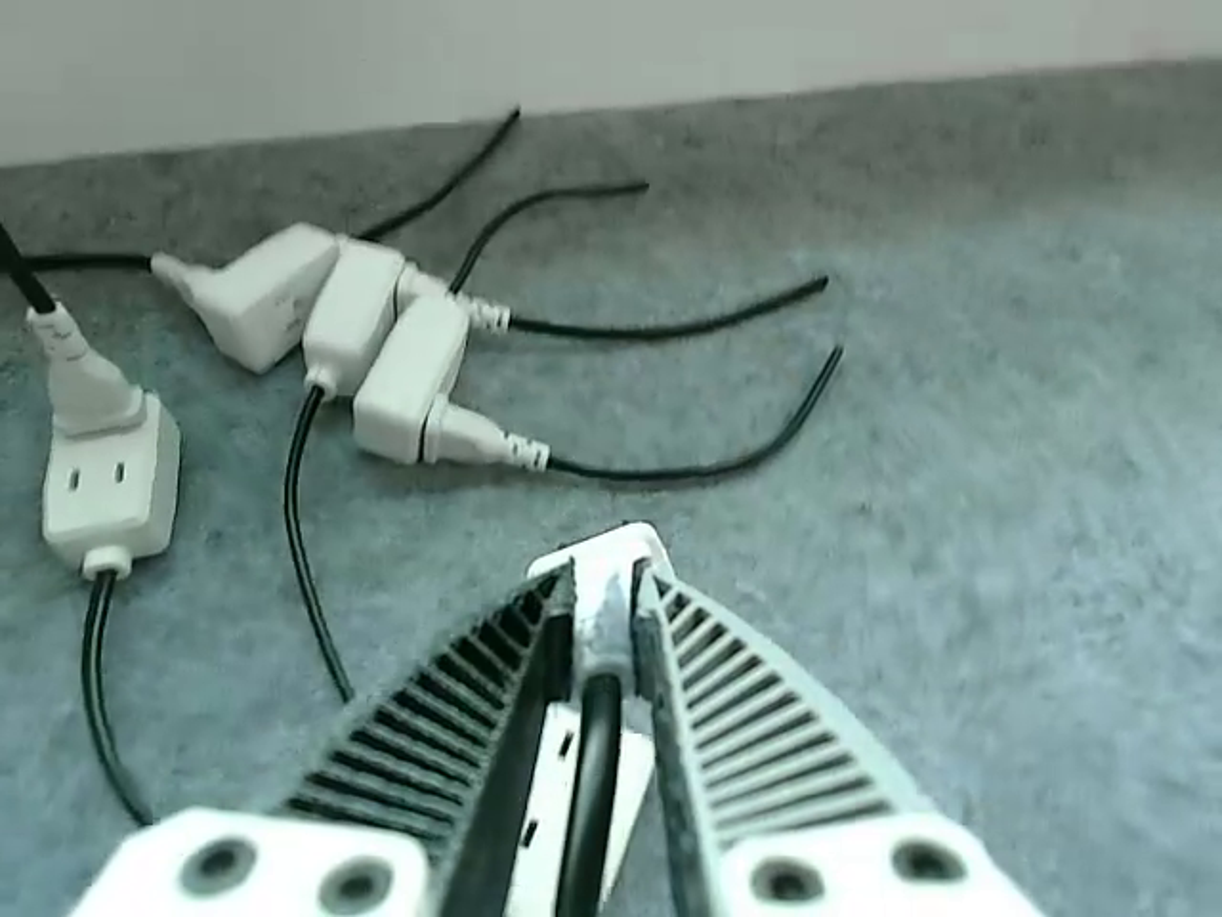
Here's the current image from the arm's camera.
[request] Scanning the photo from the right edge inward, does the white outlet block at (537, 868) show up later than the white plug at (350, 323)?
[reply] no
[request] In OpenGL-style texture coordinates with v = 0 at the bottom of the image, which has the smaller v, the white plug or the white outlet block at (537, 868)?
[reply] the white outlet block
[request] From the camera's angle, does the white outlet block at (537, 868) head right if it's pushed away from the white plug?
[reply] yes
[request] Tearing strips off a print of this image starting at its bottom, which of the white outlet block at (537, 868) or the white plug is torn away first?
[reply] the white outlet block
